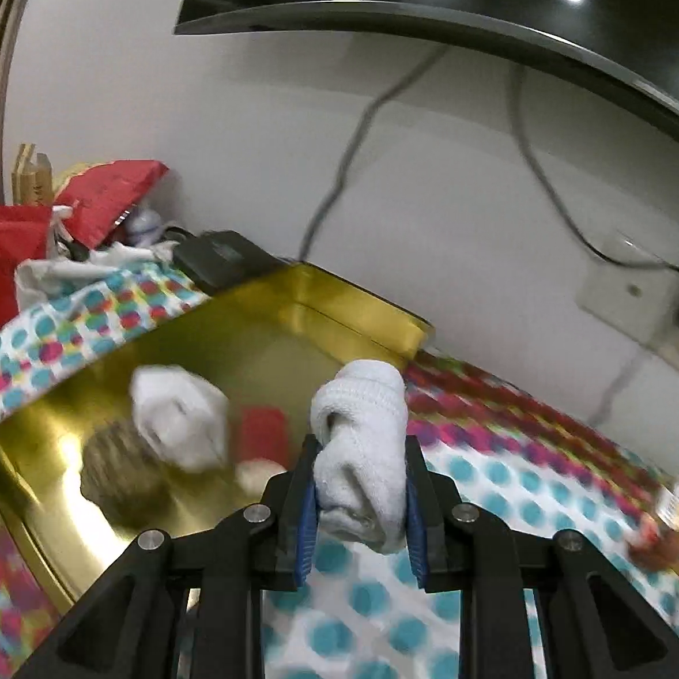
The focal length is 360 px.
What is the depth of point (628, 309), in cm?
27.2
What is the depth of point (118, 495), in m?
0.14
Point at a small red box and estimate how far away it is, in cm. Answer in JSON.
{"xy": [261, 431], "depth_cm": 20.6}
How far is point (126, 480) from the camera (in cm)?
14.0
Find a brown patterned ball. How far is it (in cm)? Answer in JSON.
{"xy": [120, 477], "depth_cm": 13.9}
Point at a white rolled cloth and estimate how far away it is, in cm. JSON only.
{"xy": [178, 419], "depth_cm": 17.3}
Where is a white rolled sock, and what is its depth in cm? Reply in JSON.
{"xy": [362, 442], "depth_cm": 10.1}
